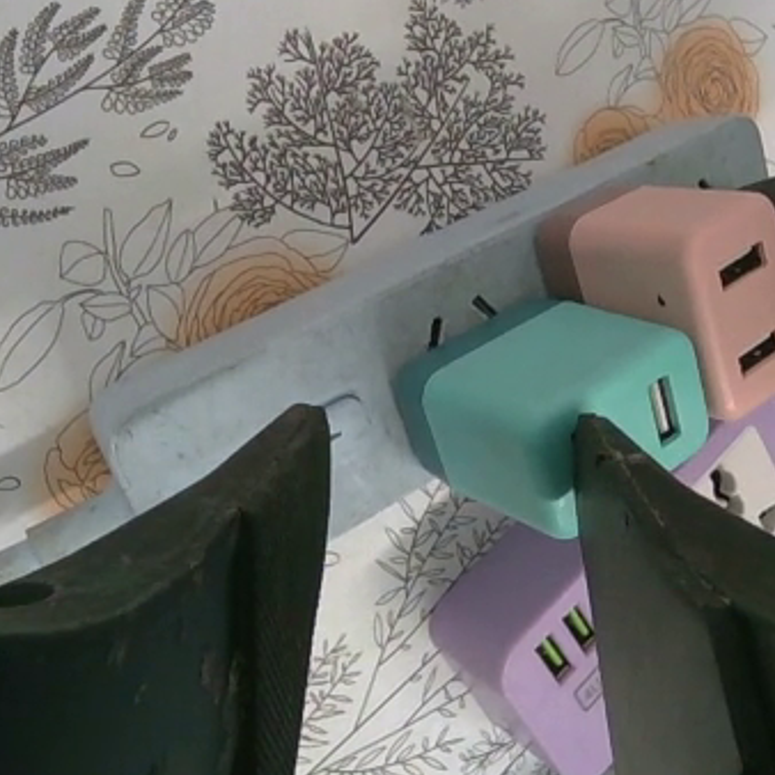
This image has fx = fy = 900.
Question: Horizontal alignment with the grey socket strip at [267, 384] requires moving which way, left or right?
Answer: Left.

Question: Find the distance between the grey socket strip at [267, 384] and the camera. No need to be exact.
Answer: About 17 cm.

